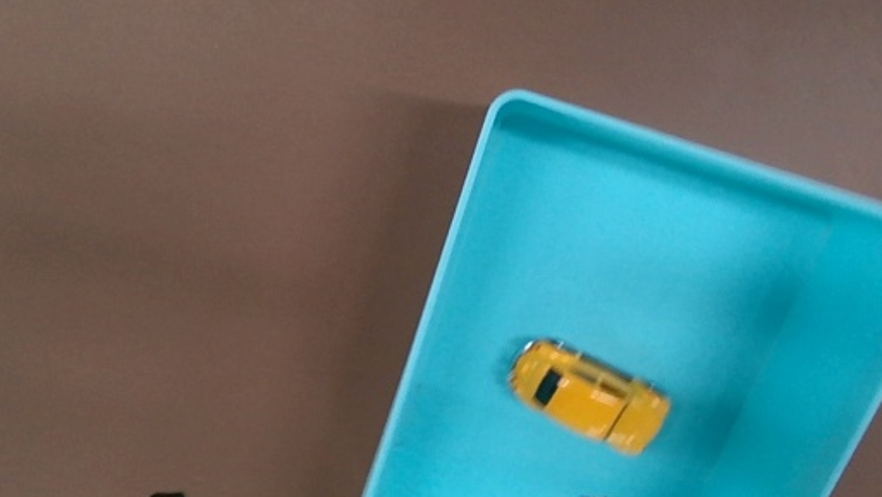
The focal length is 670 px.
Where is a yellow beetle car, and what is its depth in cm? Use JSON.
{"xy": [588, 394], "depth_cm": 43.1}
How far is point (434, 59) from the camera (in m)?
0.41
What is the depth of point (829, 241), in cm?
41.9
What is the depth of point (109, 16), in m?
0.42
